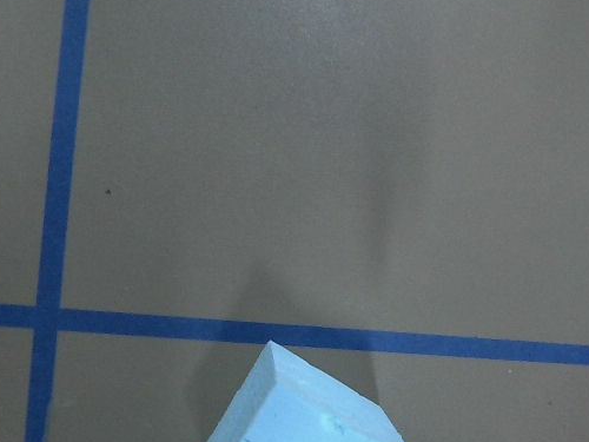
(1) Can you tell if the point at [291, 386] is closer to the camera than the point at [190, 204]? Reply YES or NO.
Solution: YES
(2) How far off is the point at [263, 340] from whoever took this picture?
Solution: approx. 9.8 in
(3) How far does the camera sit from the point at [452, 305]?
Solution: approx. 10.1 in
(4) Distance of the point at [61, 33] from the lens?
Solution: approx. 9.2 in
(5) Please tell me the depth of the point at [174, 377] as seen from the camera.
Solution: approx. 9.6 in
